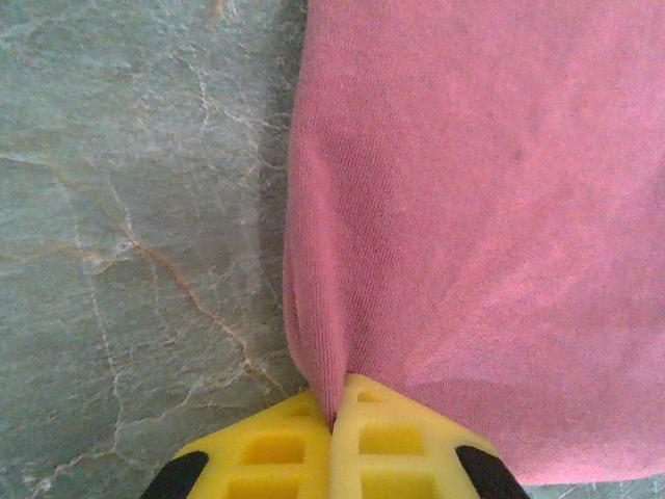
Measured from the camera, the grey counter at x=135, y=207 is 8.1 centimeters away.
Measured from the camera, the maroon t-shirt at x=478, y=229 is 10.1 centimeters away.
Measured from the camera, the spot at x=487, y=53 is 10.0 centimeters away.
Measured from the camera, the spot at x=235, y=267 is 8.9 centimeters away.
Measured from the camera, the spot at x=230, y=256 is 8.9 centimeters away.
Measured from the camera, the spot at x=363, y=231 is 9.2 centimeters away.
